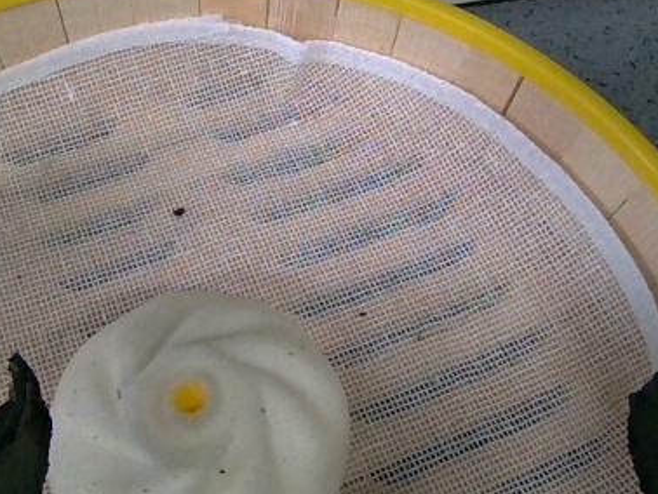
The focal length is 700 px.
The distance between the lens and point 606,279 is 6.4 in.
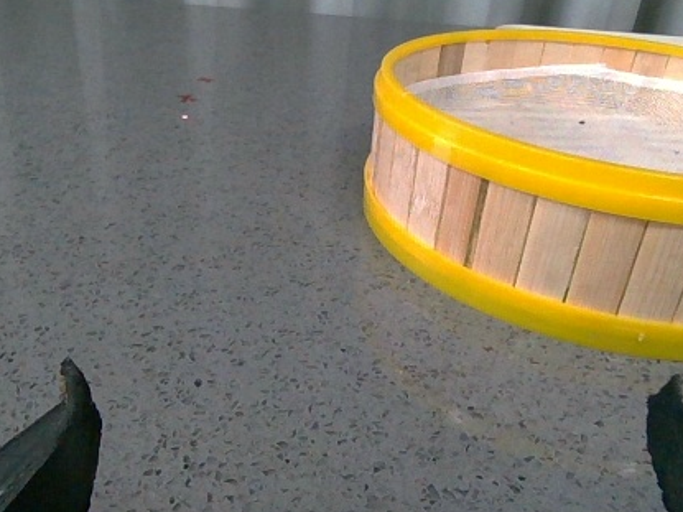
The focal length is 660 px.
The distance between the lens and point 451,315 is 9.7 in.
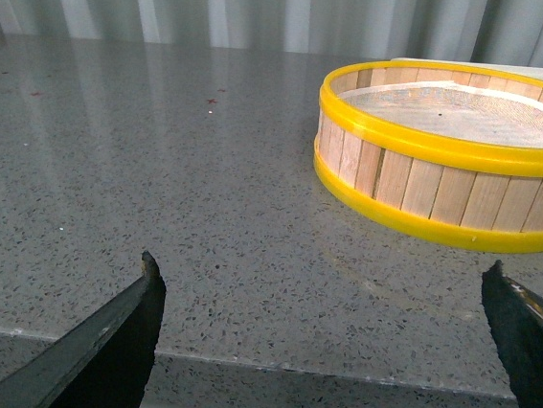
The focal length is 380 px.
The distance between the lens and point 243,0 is 28.4 in.
